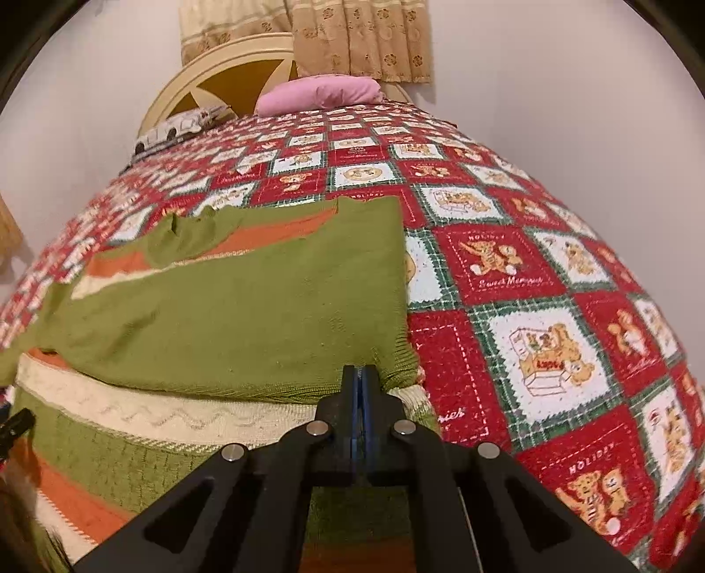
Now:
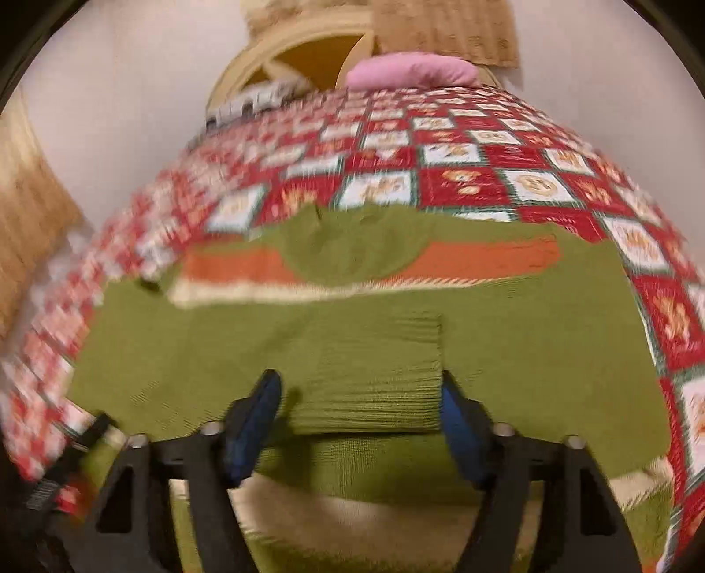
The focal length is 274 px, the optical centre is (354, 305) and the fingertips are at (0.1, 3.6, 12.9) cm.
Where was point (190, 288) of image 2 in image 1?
[88, 283]
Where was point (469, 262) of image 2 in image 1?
[259, 237]
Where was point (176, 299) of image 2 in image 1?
[78, 292]
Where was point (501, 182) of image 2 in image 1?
[325, 177]
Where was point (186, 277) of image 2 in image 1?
[87, 276]
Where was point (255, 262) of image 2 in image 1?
[128, 260]
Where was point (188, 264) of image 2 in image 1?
[90, 267]
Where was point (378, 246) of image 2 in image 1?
[197, 238]
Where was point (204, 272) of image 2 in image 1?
[98, 271]
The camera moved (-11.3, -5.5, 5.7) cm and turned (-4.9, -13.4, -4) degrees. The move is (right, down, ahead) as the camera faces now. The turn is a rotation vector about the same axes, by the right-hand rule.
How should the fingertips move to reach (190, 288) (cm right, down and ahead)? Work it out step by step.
Match in image 1: (88, 283)
Lens distortion: too large to triangulate
Depth by eye ≈ 21.7 cm
Right of the camera ≈ -15.0 cm
Down from the camera ≈ -1.6 cm
From the fingertips = (right, down, depth) - fingertips = (-15.0, -1.6, 21.7) - (0.1, 3.6, 12.9) = (-15.1, -5.2, 8.8) cm
Between the fingers? no
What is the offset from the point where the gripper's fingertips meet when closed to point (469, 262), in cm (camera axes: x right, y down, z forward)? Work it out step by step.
Match in image 1: (259, 237)
Lens distortion: too large to triangulate
Depth by eye ≈ 18.3 cm
Right of the camera ≈ 8.3 cm
Down from the camera ≈ -3.1 cm
From the fingertips = (right, down, depth) - fingertips = (8.3, -3.1, 18.3) - (0.1, 3.6, 12.9) = (8.2, -6.7, 5.4) cm
Between the fingers? no
